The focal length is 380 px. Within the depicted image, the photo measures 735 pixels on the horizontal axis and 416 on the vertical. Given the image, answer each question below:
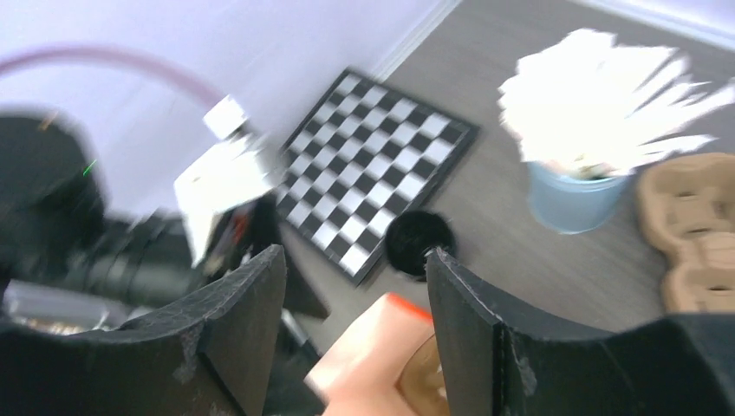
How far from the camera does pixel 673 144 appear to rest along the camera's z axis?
274mm

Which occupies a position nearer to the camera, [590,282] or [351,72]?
[590,282]

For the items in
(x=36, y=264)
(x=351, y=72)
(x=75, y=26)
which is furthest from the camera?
(x=351, y=72)

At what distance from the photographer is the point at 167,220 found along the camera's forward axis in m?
0.241

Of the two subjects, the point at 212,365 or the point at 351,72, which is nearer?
the point at 212,365

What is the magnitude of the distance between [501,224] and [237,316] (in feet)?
1.633

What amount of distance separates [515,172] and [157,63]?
54.2 cm

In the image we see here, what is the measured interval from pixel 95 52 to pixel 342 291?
1.546 feet

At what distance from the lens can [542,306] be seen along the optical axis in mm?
477

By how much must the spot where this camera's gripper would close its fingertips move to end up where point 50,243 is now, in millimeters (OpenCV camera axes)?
(-154, -3, 37)

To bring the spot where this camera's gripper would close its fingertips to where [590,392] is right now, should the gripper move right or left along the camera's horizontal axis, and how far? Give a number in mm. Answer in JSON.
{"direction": "right", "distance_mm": 33}

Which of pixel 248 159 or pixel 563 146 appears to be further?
pixel 563 146

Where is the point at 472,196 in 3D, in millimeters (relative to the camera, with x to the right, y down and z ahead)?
(166, -25, 568)

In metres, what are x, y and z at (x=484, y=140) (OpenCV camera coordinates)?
(0.193, -0.114, 0.591)

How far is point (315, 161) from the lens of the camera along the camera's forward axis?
690 millimetres

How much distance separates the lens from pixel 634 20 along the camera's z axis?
57.0 cm

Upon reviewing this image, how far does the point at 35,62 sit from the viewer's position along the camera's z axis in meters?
0.448

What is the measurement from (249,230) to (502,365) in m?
0.221

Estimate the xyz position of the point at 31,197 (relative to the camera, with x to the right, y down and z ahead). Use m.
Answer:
(-0.142, -0.007, 0.158)

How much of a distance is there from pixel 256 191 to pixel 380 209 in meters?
0.409

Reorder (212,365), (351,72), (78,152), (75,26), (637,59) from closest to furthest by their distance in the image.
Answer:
(212,365) < (78,152) < (637,59) < (75,26) < (351,72)

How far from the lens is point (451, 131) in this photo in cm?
60.0

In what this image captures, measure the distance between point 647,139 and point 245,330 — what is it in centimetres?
33.2

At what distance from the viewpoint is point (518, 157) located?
0.560 metres

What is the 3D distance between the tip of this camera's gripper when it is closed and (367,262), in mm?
429

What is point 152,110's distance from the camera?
56.6 centimetres

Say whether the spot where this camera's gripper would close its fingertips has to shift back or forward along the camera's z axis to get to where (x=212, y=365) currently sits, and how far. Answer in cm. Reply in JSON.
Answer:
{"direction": "back", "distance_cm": 7.2}
